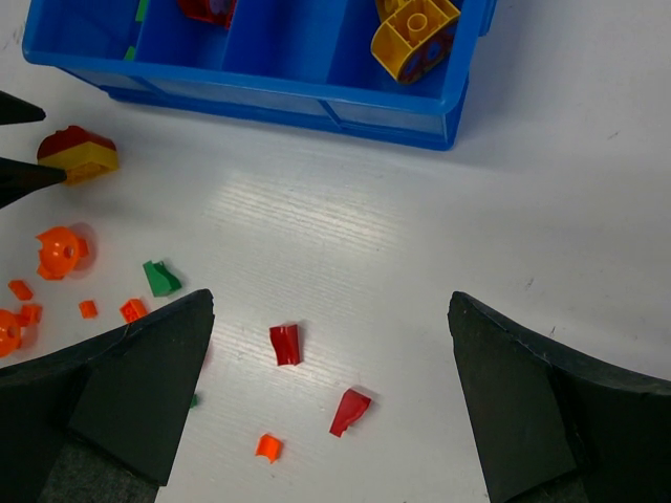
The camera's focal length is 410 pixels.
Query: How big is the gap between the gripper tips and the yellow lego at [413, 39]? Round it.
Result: 22 centimeters
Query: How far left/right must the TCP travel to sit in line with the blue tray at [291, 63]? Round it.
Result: 4 centimeters left
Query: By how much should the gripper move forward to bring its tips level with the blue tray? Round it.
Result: 26 centimeters
